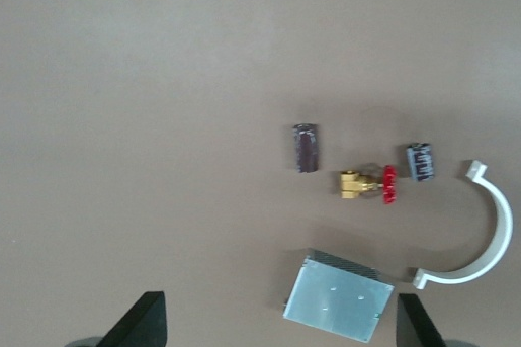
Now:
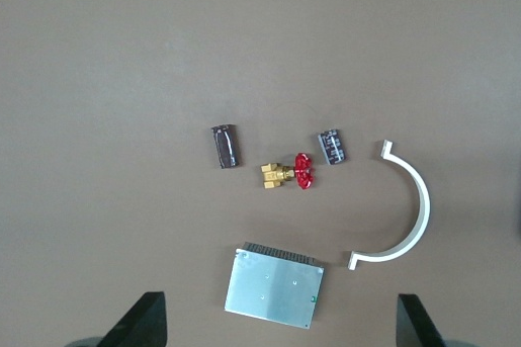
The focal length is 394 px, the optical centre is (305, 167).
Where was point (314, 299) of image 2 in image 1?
[378, 316]
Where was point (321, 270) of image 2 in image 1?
[390, 288]
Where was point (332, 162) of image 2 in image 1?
[419, 179]
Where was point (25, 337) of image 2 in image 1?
[62, 319]
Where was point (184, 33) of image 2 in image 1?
[273, 14]
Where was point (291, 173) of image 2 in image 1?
[374, 186]
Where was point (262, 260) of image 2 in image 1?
[330, 272]
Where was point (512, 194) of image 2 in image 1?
out of view
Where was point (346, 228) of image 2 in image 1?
[417, 245]
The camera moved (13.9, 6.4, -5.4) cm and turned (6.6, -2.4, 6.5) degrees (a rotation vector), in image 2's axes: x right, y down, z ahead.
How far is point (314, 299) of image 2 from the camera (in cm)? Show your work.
Match in image 1: (378, 316)
Lens distortion: small
Without the rotation = (378, 316) rotated by (-6.6, 2.4, -6.5) degrees = (420, 361)
Parallax in x = 420 - 314 = 106 px
Pixels from centre = 420 - 305 = 115 px
Depth = (focal length * move right - pixels from centre * move ahead) / parallax = (394 * 13.9 - 115 * (-5.4)) / 106 = (5476.6 - (-621)) / 106 = 6097.6 / 106 = 57.5 cm
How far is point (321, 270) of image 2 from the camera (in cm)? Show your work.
Match in image 1: (390, 288)
Lens distortion: small
Without the rotation = (390, 288) rotated by (-6.6, 2.4, -6.5) degrees = (428, 329)
Parallax in x = 428 - 321 = 107 px
Pixels from centre = 428 - 305 = 123 px
Depth = (focal length * move right - pixels from centre * move ahead) / parallax = (394 * 13.9 - 123 * (-5.4)) / 107 = (5476.6 - (-664.2)) / 107 = 6140.8 / 107 = 57.4 cm
